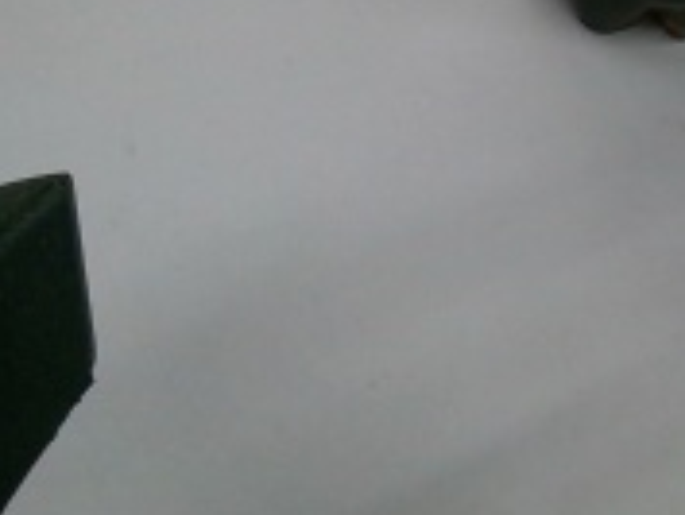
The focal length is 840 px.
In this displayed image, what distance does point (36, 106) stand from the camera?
20.5 cm

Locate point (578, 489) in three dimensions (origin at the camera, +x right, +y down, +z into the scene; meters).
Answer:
(0.047, 0.046, 0.167)

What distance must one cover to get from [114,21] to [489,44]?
99mm

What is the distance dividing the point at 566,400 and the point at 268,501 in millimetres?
64

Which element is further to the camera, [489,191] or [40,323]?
[489,191]

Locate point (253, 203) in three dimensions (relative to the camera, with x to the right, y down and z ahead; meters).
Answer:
(-0.020, -0.013, 0.195)

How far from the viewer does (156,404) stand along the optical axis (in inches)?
6.73

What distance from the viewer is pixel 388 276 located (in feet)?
0.617

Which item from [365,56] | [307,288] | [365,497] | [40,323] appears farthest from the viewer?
[365,56]

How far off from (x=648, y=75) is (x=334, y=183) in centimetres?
9.6

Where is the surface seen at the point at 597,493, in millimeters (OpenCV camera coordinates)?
(51, 47, 167)

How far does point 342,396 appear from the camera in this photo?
0.174 metres

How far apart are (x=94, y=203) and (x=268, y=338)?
0.051 m

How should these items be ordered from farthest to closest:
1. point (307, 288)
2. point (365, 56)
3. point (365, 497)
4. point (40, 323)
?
point (365, 56)
point (307, 288)
point (365, 497)
point (40, 323)

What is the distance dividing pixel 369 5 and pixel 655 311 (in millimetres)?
113

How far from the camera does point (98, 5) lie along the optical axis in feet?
0.729

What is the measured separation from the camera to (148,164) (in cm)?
19.9

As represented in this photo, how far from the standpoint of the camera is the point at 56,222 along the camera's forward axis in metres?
0.089

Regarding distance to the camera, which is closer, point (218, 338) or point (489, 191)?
point (218, 338)

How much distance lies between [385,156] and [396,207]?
0.015 meters

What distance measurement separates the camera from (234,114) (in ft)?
0.681

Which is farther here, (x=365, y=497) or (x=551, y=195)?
(x=551, y=195)

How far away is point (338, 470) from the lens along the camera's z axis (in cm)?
16.6
